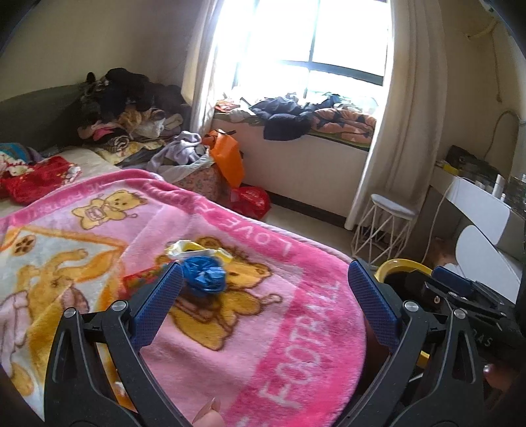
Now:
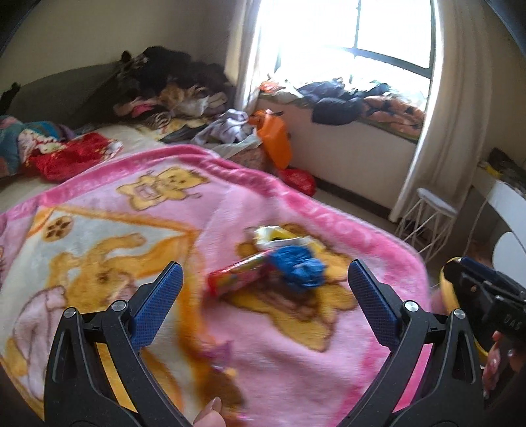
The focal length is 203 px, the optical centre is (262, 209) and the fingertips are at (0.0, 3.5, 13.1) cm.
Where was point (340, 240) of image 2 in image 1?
[256, 250]
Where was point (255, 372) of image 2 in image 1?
[153, 360]
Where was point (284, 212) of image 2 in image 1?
[203, 227]
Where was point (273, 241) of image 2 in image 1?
[183, 252]
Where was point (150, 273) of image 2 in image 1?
[88, 279]
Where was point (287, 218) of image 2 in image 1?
[206, 232]
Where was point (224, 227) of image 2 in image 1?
[147, 241]
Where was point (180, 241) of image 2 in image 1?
[113, 254]
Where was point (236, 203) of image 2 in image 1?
[162, 221]
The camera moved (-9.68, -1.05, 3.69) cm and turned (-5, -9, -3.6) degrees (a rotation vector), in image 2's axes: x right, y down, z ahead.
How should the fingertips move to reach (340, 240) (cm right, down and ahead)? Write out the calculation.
Same point in image 1: (256, 250)
Lens distortion: too large to triangulate
Estimated depth ≈ 35.0 cm
Right of the camera ≈ 14.2 cm
Down from the camera ≈ 5.8 cm
From the fingertips = (right, down, depth) − fingertips = (14.2, 5.8, 35.0) − (0.0, 3.5, 13.1) = (14.2, 2.3, 21.9) cm
Would closing now pinch that exact spot? no
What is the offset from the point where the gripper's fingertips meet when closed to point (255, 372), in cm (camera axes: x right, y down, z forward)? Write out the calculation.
Same point in image 1: (153, 360)
Lens distortion: too large to triangulate
Estimated depth ≈ 14.7 cm
Right of the camera ≈ -0.7 cm
Down from the camera ≈ 15.6 cm
From the fingertips = (right, down, depth) − fingertips = (-0.7, 15.6, 14.7) − (0.0, 3.5, 13.1) = (-0.7, 12.1, 1.6) cm
Would closing now pinch that exact spot? no
